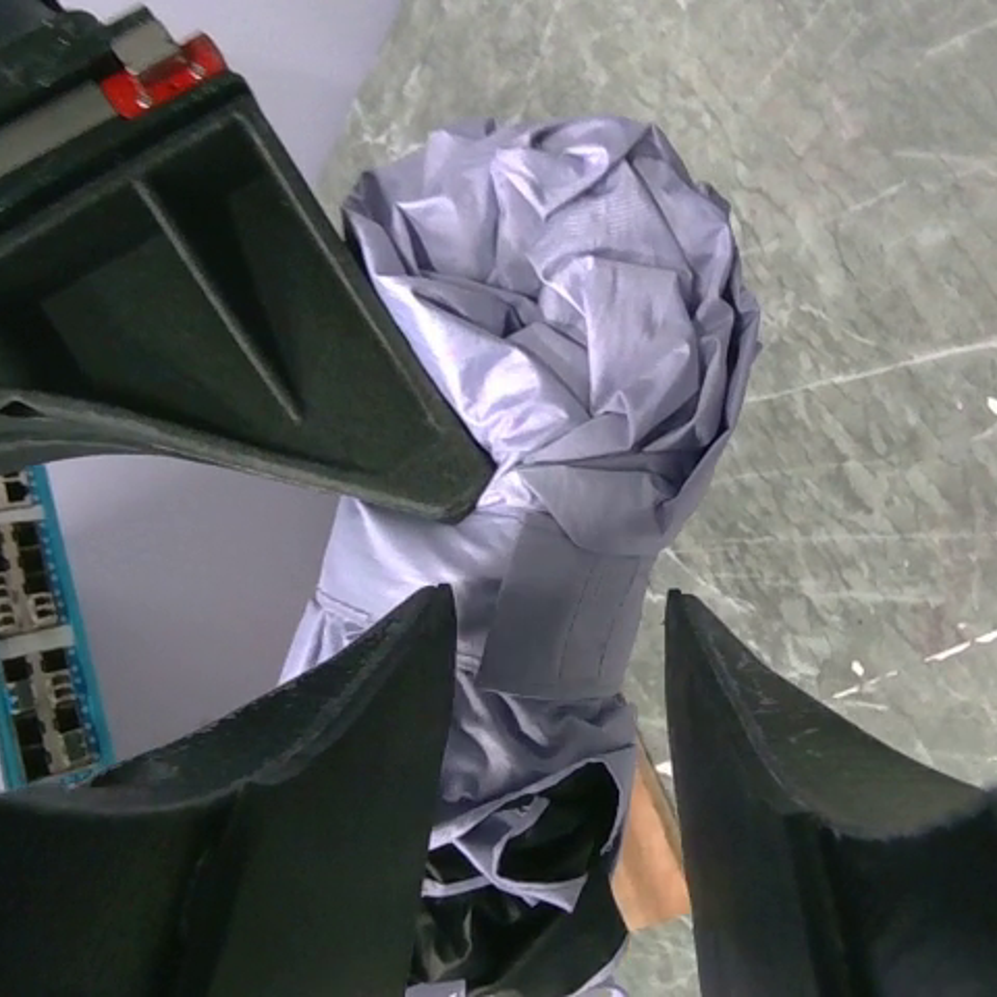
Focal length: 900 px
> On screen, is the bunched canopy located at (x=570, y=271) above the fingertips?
Yes.
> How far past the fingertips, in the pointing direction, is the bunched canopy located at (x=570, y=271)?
4.4 centimetres in the pointing direction.
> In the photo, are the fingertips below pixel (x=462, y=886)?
No.
